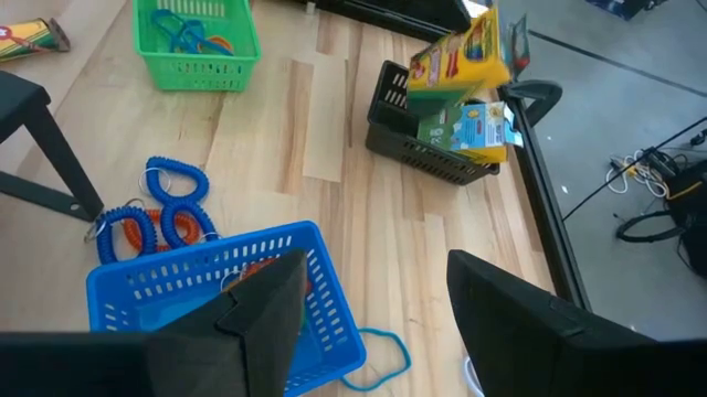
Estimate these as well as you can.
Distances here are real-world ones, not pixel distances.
(1) The spot at pixel (x=127, y=22) to the spot at pixel (x=676, y=57), how far? No need to be exact.
Solution: Approximately 15 ft.
(2) Let me know the depth of the spot at pixel (x=679, y=126). No need to be exact.
Solution: It's 9 ft away.
(3) Let me know the depth of the spot at pixel (x=170, y=125). No need to be exact.
Solution: Close to 1 ft.
(4) how far behind the spot at pixel (x=703, y=146), depth-wise, is the spot at pixel (x=676, y=57)? No need to be exact.
Solution: My estimate is 3 ft.
(5) Find which of the spot at pixel (x=127, y=22) and the spot at pixel (x=613, y=245) lies farther from the camera.
Solution: Probably the spot at pixel (x=613, y=245).
